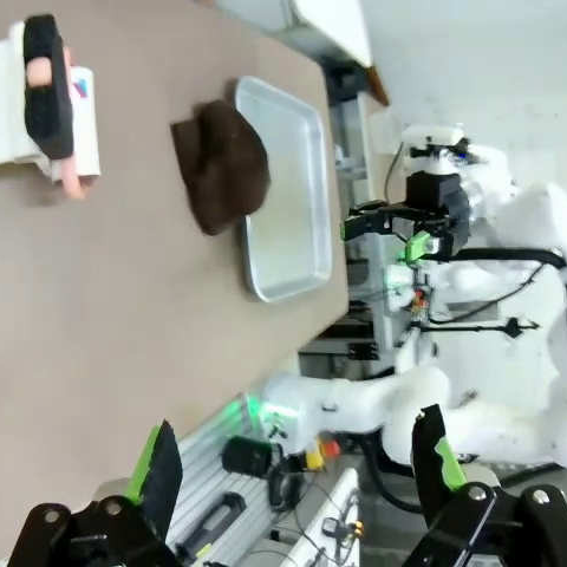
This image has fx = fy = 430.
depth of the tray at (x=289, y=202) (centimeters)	76.8
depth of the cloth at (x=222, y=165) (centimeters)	52.8
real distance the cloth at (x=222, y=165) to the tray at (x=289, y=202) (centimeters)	26.0
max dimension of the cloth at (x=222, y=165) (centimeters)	16.7
